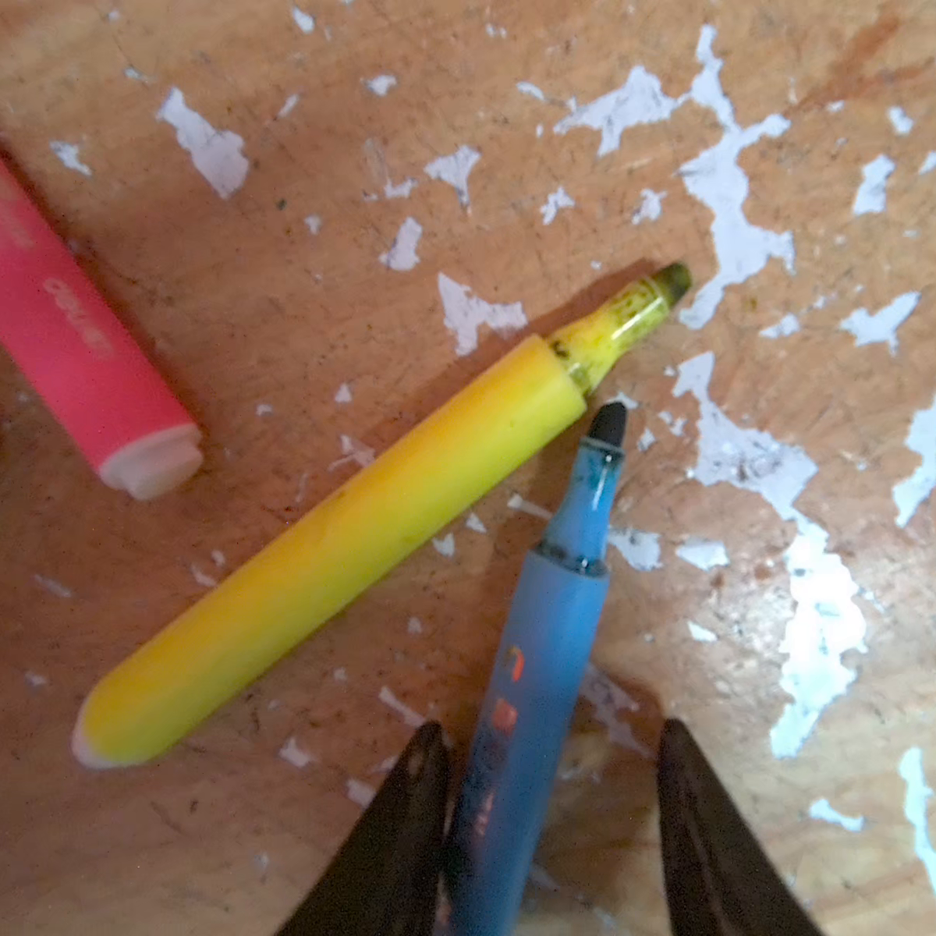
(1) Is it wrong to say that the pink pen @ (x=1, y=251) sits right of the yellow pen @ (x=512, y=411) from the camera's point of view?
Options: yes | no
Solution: yes
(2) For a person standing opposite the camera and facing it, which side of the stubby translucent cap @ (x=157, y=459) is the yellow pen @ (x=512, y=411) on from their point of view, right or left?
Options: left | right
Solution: left
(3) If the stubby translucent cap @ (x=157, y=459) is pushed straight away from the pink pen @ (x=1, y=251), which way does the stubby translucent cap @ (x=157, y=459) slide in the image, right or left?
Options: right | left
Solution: right
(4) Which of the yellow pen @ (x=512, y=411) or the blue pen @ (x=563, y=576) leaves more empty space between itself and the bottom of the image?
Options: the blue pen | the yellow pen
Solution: the yellow pen
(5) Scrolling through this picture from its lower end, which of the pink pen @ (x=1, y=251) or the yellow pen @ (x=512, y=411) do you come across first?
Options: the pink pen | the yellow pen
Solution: the yellow pen
